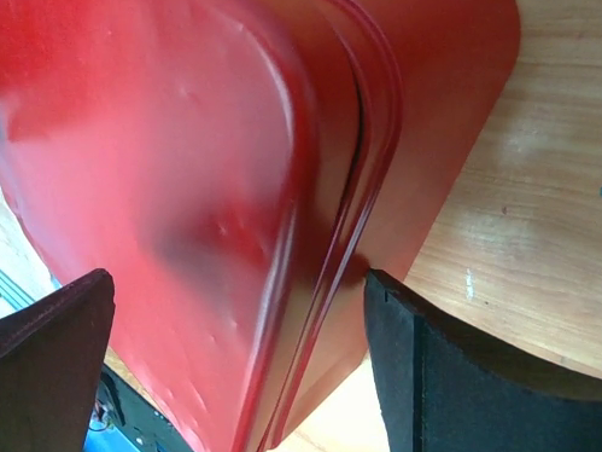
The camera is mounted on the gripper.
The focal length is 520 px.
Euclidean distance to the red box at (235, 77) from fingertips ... 7.3 centimeters.
